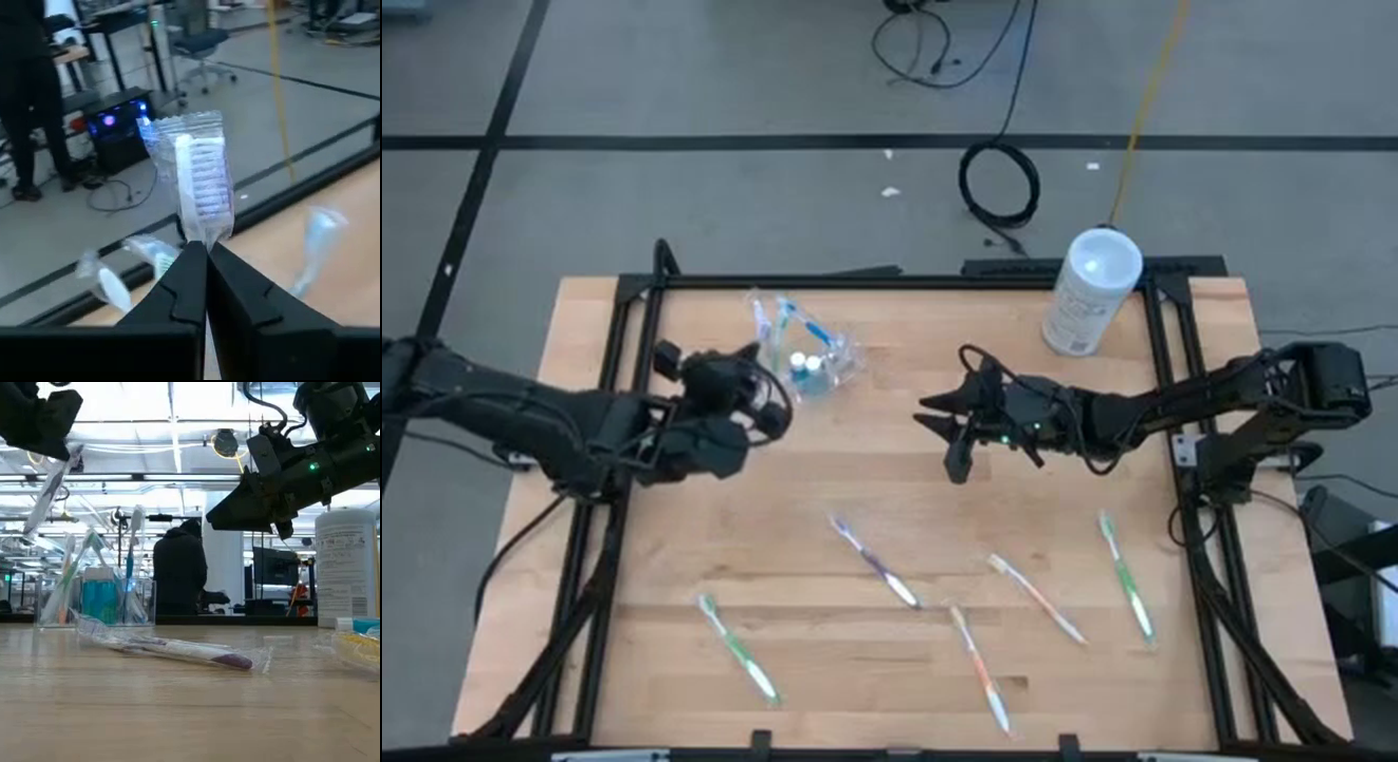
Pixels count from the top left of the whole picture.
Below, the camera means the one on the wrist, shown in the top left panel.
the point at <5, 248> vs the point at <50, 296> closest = point at <50, 296>
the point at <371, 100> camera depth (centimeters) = 265
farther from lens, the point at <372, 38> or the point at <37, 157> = point at <372, 38>
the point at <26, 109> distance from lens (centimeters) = 201
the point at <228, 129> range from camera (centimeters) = 271
